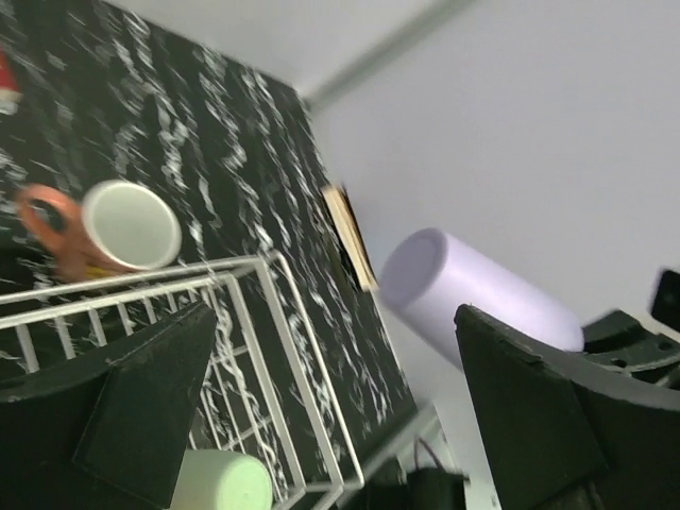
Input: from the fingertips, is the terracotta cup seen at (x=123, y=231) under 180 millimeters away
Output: no
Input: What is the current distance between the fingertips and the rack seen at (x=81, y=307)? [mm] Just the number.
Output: 296
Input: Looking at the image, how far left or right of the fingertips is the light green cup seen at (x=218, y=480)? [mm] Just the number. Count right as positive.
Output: -82
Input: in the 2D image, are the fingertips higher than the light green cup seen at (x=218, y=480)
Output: yes
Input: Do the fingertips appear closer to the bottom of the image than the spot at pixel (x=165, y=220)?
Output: yes
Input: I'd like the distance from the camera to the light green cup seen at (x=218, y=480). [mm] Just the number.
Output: 280
